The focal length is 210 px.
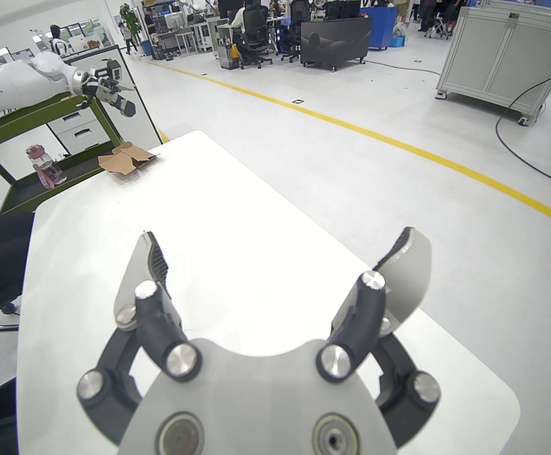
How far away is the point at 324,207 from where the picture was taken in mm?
1307

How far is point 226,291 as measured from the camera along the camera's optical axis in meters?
0.353

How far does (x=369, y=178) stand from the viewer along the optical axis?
1441mm

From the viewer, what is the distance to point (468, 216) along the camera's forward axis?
1.136 metres

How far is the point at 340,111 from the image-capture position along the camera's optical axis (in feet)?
7.090

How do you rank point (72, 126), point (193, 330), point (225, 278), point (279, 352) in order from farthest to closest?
point (72, 126) > point (225, 278) > point (193, 330) > point (279, 352)

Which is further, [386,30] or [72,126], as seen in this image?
[386,30]

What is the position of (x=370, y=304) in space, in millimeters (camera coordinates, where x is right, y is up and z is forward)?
(34, -31, 69)

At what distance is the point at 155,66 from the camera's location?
12.624ft

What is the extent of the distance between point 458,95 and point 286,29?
2.807 m

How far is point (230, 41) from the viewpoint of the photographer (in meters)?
2.928

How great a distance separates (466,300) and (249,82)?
11.127 feet

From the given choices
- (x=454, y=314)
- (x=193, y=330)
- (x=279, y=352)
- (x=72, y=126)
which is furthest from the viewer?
(x=72, y=126)

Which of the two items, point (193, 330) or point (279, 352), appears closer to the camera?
point (279, 352)

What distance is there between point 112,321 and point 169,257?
14.3cm

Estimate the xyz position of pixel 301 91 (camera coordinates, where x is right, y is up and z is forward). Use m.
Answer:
(0.382, 1.614, 2.623)

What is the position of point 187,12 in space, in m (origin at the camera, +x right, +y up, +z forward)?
(-1.549, 3.714, 3.492)

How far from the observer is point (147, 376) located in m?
0.279

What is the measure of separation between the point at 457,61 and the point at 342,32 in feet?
4.800

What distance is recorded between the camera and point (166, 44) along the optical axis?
147.53 inches

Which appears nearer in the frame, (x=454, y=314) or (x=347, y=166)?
(x=454, y=314)

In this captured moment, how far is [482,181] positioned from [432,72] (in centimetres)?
251.4

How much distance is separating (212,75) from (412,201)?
144.89 inches
